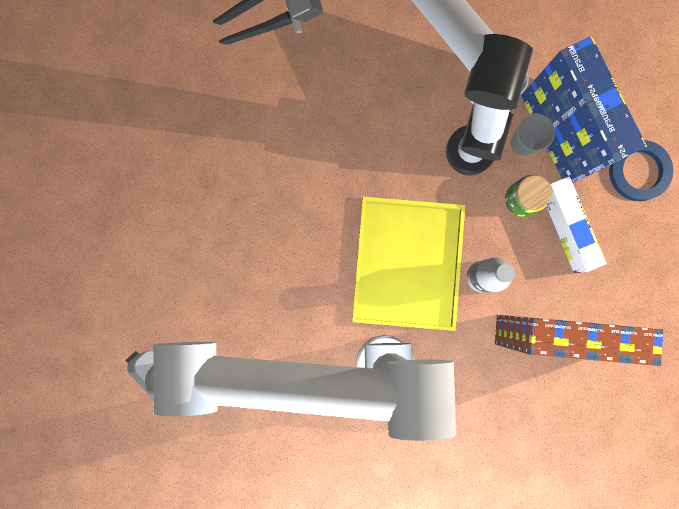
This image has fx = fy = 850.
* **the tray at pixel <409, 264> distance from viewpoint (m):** 1.61
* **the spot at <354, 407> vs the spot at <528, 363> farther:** spot at <528, 363>
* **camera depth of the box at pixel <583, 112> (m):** 1.36
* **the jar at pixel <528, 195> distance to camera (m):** 1.51
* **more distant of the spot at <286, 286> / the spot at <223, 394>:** spot at <286, 286>
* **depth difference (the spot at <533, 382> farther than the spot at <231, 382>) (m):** 0.54
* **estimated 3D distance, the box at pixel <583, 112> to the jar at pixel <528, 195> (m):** 0.20
